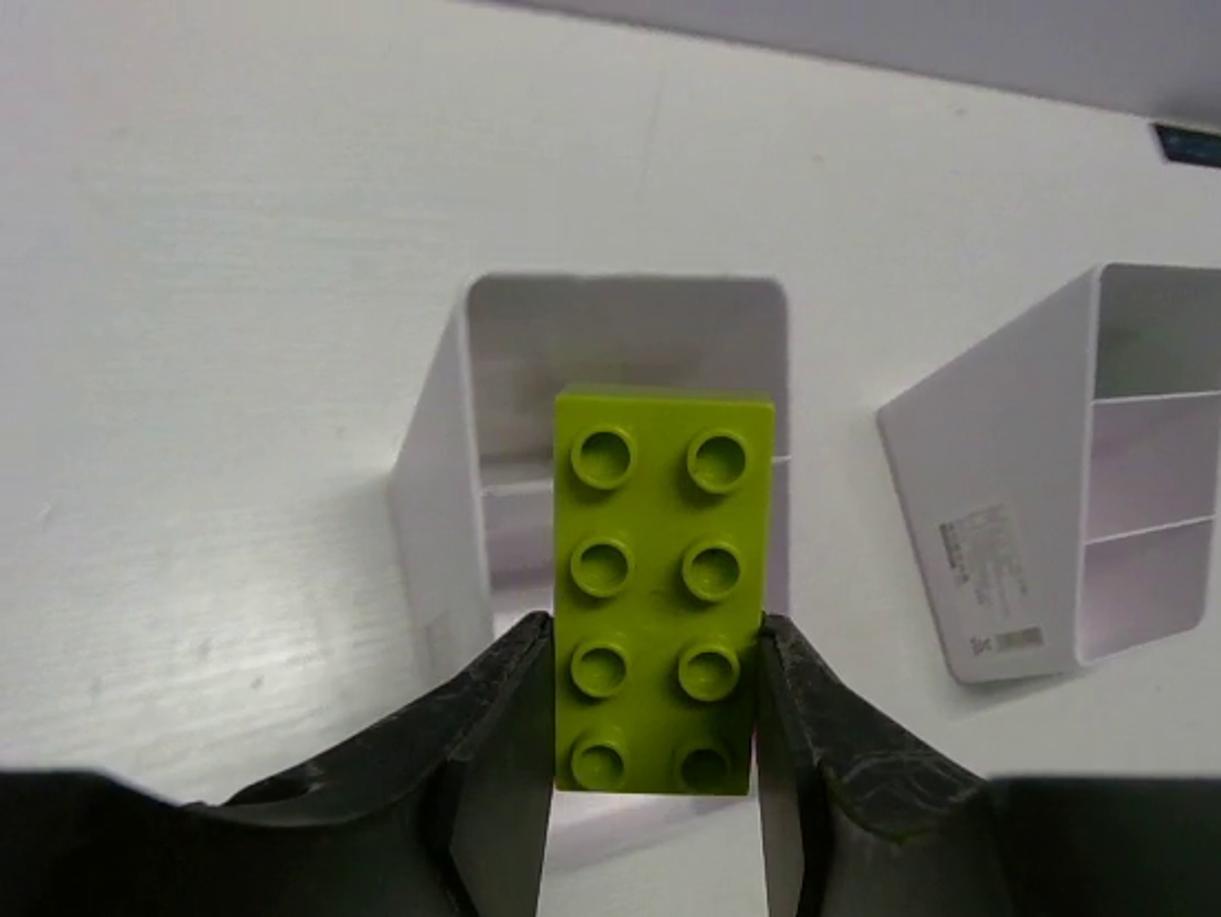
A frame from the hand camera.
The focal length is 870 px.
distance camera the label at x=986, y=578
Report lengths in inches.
About 15.0 inches from the camera.

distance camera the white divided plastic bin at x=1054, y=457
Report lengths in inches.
About 13.5 inches from the camera.

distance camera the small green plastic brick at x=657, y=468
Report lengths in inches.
About 5.1 inches from the camera.

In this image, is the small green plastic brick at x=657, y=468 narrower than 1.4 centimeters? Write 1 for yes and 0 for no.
0

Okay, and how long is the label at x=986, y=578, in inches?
Somewhere around 2.5 inches.

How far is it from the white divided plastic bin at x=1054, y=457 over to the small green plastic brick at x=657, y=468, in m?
About 0.260 meters, straight-line.

